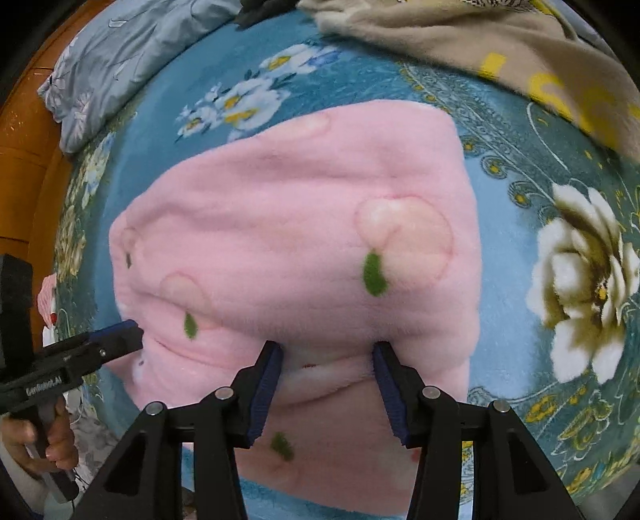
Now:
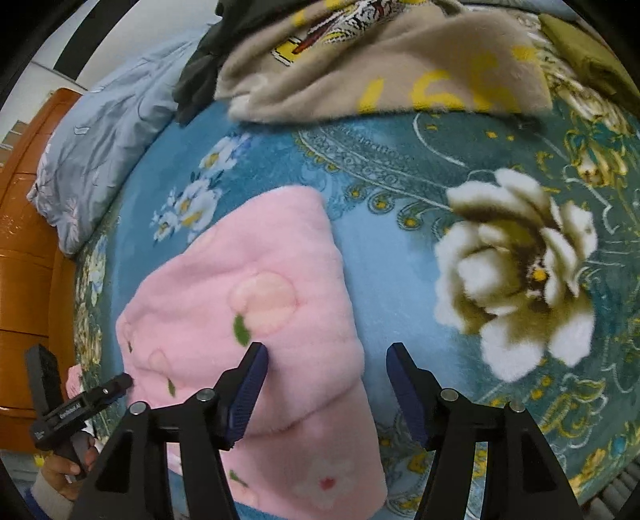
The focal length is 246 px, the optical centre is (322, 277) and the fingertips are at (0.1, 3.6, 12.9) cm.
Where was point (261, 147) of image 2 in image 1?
[353, 63]
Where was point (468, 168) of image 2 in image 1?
[569, 173]
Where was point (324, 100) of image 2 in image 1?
[442, 46]
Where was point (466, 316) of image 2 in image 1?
[549, 309]
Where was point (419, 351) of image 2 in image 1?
[504, 330]
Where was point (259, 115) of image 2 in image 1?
[362, 30]
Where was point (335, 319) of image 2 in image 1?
[477, 281]
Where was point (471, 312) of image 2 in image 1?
[553, 306]
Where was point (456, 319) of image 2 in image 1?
[541, 309]
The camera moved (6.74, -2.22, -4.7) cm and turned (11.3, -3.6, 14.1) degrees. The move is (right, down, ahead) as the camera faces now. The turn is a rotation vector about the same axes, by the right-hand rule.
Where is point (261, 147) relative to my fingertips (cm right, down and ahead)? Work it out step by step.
Same point in image 1: (353, 63)
Lens distortion: significant, but it mostly cancels in the depth
Corrected for the turn = (353, 63) rotated by (-11.3, 3.6, -14.1) degrees = (323, 133)
Parallax in x = 323 − 261 = 62 px
Pixels from centre = 323 − 322 = 1 px
Depth = (focal length × move right − pixels from centre × move ahead) ÷ parallax = (246 × 6.74 − 1 × (-4.7)) ÷ 62 = (1658.04 − (-4.7)) ÷ 62 = 1662.74 ÷ 62 = 26.8 cm
Right of the camera ≈ -7.5 cm
Down from the camera ≈ -16.1 cm
From the fingertips = (right, down, depth) − fingertips = (-7.5, -16.1, 26.8) − (0.1, 3.6, 12.9) = (-7.6, -19.7, 13.9) cm
If I closed now, would that point be between the fingertips? no
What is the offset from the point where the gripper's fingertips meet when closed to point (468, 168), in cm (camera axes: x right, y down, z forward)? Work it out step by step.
Same point in image 1: (569, 173)
Lens distortion: too large to triangulate
Depth by eye ≈ 16.7 cm
Right of the camera ≈ 12.4 cm
Down from the camera ≈ -9.2 cm
From the fingertips = (right, down, depth) − fingertips = (12.4, -9.2, 16.7) − (0.1, 3.6, 12.9) = (12.3, -12.8, 3.8) cm
If I closed now, would that point be between the fingertips? no
